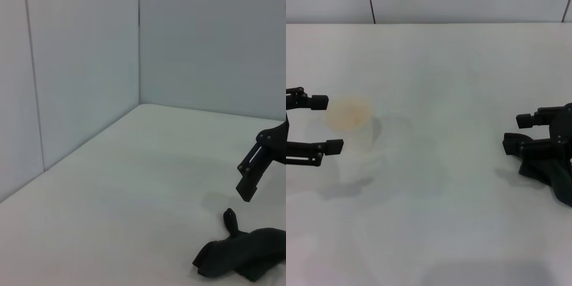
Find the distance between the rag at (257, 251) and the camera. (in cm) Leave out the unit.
49.0
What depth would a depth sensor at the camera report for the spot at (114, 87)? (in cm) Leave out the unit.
90.2
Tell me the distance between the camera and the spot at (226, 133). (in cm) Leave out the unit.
88.3
